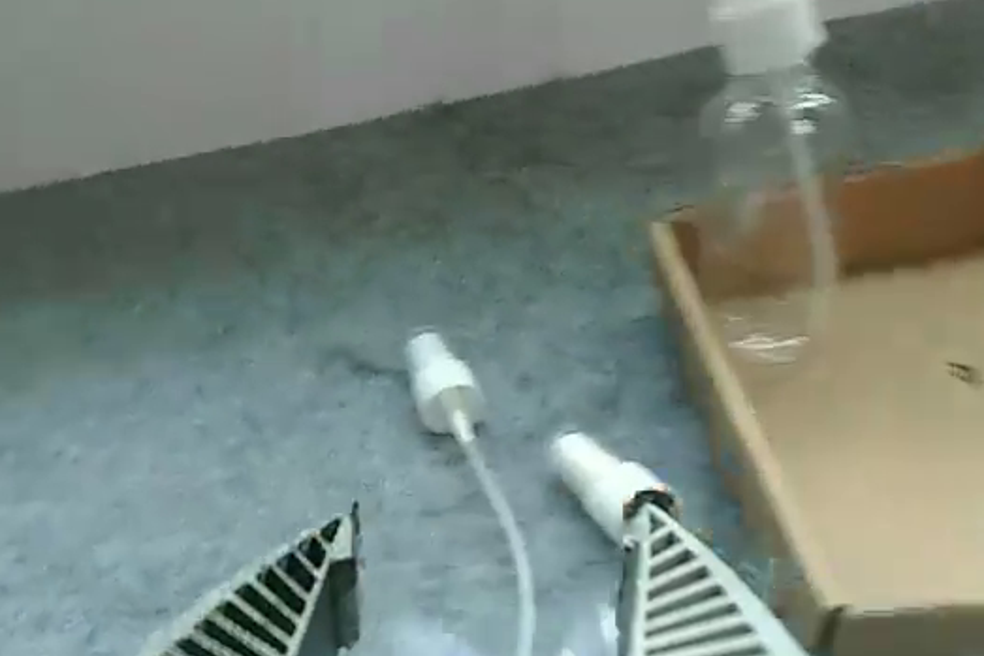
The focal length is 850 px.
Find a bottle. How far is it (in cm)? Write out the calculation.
Location: (777, 124)
Opposite edges: (712, 158), (846, 161)
Size in the image = √((846 − 712)² + (161 − 158)²) = 134 px
Actual size ≈ 3.7 cm
Distance from the camera = focal length × actual size / size in the image = 850 × 3.7 / 134 = 23.5 cm
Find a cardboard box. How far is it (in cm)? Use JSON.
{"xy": [847, 450], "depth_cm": 26.7}
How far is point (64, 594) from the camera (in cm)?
30.8
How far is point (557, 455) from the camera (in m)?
0.278
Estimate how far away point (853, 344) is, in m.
0.292
